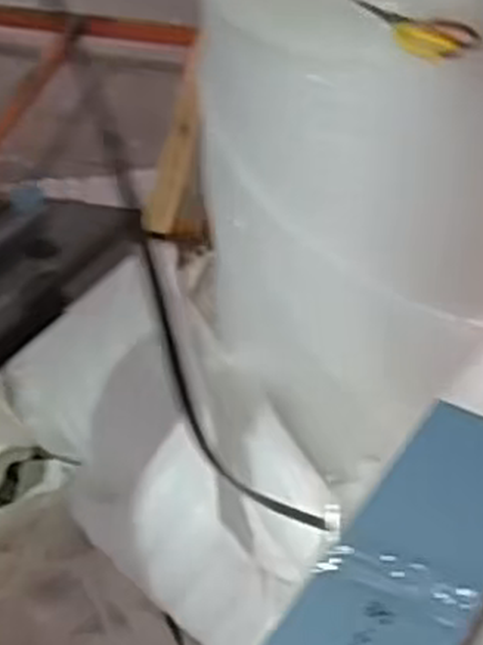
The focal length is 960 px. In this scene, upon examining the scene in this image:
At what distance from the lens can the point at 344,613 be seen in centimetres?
67.3

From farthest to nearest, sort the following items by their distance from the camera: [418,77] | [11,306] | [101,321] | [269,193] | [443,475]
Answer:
[101,321], [269,193], [418,77], [11,306], [443,475]

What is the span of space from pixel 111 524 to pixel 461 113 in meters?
0.750

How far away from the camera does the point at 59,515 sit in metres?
1.632

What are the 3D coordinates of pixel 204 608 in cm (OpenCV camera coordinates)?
(-5.3, 40.7, 134.5)

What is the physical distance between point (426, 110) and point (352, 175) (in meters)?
0.130

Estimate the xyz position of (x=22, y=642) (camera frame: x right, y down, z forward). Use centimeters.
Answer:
(-33.3, 48.8, 145.6)

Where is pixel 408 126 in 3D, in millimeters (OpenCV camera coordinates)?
(224, -260, 1295)

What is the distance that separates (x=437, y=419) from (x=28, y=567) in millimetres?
876

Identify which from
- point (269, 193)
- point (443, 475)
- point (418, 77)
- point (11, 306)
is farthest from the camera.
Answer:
point (269, 193)

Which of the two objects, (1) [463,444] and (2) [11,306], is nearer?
(1) [463,444]

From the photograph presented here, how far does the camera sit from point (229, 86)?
4.611ft

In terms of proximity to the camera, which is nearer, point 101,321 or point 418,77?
point 418,77

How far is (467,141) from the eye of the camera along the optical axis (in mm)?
1343

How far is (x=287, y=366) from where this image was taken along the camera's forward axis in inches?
63.22

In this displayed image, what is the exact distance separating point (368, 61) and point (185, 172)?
118.3 cm

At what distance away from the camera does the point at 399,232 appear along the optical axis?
1.395 metres

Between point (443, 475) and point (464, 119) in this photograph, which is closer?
point (443, 475)

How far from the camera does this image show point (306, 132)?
131.7cm

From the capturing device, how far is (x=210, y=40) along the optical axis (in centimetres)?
143.0

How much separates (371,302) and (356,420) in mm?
205

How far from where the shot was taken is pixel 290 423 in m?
1.634

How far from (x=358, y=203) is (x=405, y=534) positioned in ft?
2.270
